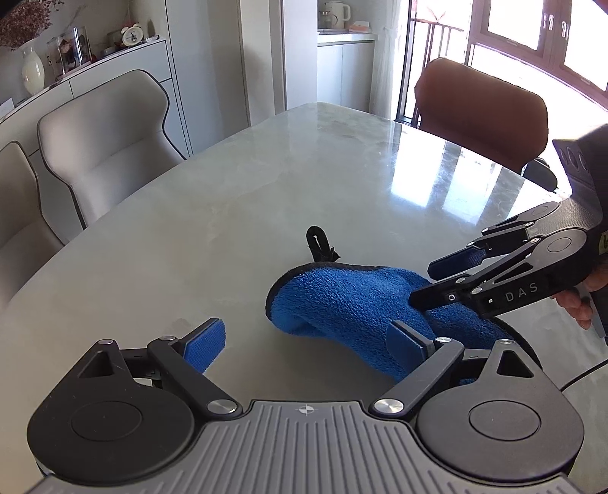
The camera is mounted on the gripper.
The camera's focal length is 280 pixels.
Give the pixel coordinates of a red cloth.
not in view
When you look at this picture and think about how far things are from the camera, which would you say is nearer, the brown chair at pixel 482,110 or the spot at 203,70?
the brown chair at pixel 482,110
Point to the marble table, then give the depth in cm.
235,212, 32.1 cm
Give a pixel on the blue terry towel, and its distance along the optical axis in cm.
352,300, 16.0 cm
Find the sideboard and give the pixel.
120,66
